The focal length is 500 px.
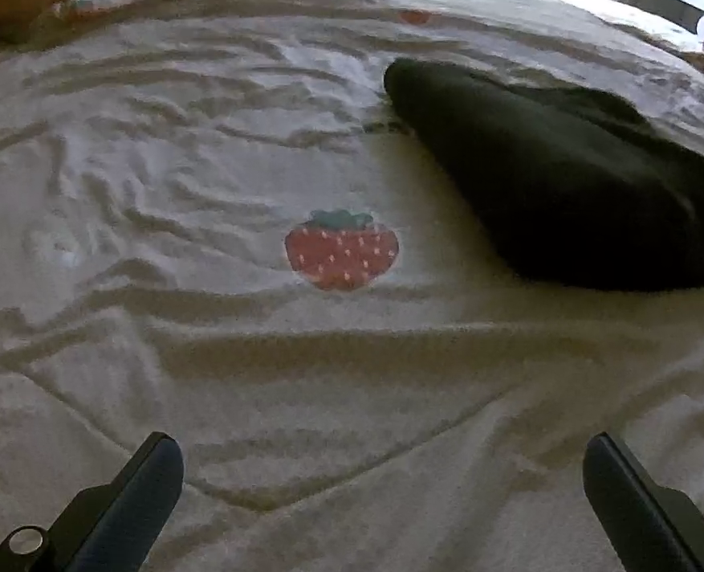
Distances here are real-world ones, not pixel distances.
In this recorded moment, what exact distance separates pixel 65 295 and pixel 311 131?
0.684 ft

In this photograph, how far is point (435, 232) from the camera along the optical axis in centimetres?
25.9

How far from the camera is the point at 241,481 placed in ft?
0.470

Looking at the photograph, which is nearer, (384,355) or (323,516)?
(323,516)

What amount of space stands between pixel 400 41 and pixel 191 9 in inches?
10.79

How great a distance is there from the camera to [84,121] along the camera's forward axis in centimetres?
33.1

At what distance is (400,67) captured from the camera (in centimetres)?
37.2

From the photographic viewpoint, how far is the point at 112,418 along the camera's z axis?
0.508 ft

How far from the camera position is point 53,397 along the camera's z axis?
0.517 feet

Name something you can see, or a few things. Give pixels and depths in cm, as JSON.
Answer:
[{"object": "bed", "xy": [236, 370], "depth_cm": 17.6}]

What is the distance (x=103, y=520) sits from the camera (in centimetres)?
7.2

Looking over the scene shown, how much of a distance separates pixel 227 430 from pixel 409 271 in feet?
0.378

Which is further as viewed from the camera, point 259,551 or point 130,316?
point 130,316

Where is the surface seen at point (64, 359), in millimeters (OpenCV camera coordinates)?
(-115, 28, 172)

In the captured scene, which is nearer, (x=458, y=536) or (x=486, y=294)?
(x=458, y=536)

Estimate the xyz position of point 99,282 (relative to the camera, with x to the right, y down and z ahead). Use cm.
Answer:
(-11.7, -0.3, 20.9)

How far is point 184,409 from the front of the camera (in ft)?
0.530

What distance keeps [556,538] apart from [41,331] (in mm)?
212
